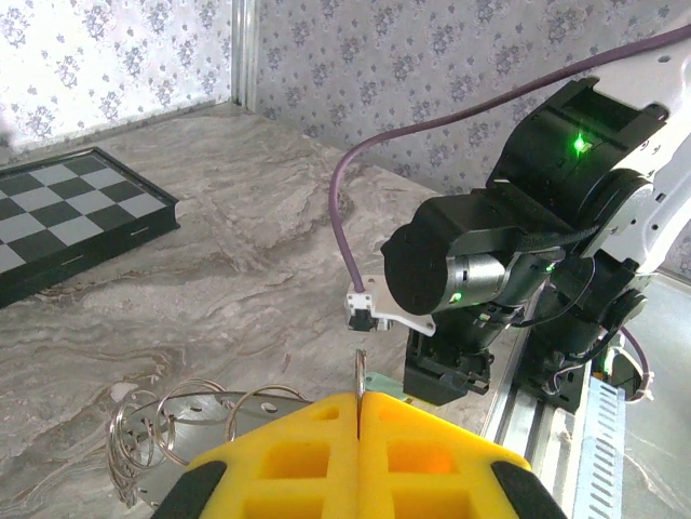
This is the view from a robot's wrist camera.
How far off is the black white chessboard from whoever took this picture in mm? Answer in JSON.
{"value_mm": 468}

